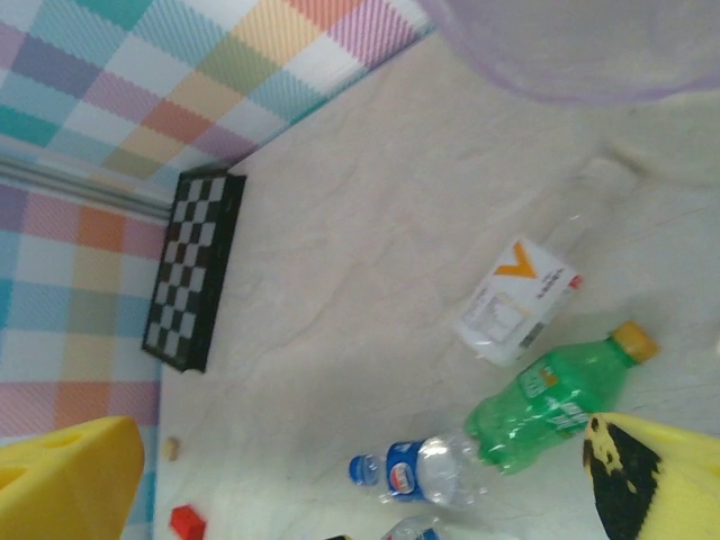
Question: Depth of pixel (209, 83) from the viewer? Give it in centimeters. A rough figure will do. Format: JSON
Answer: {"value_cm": 65}

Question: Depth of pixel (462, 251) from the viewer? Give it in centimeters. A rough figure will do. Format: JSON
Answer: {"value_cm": 47}

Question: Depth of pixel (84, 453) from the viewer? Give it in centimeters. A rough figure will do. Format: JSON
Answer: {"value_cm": 8}

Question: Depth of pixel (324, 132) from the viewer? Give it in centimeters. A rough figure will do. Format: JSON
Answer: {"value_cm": 66}

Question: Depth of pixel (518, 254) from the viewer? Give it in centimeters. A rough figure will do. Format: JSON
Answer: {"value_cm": 36}

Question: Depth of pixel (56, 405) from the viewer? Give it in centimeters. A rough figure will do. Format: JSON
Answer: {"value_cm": 77}

